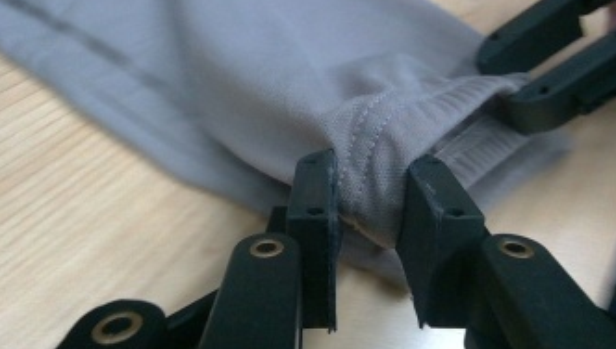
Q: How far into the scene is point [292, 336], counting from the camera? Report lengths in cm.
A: It's about 5.3 centimetres away.
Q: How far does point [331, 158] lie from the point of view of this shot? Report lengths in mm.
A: Somewhere near 98 millimetres.
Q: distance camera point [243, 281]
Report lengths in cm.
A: Depth: 6.3 centimetres.
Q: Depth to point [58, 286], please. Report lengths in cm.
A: 13.4 centimetres or so.
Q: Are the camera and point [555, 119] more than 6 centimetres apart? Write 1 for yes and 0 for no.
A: 1
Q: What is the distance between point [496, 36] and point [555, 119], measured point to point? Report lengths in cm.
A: About 4.3 centimetres, straight-line.
